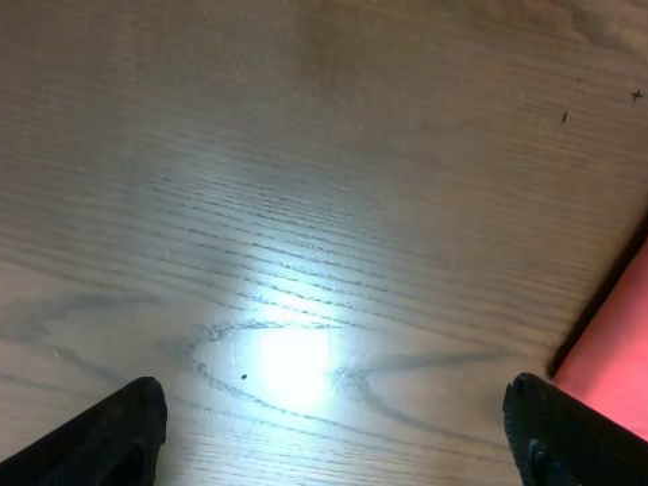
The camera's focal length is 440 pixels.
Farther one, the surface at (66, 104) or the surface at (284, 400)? The surface at (284, 400).
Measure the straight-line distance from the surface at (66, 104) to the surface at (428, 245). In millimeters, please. Approx. 201 millimetres.
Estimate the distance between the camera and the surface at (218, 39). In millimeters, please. Approx. 207 millimetres.
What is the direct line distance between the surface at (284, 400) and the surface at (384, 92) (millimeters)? Approx. 200 millimetres.
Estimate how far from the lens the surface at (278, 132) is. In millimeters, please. Approx. 224 millimetres.
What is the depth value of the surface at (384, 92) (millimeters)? Approx. 218 millimetres.
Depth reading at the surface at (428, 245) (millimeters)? Approx. 250 millimetres.
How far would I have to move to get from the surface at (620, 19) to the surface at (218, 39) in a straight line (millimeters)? Approx. 195 millimetres.
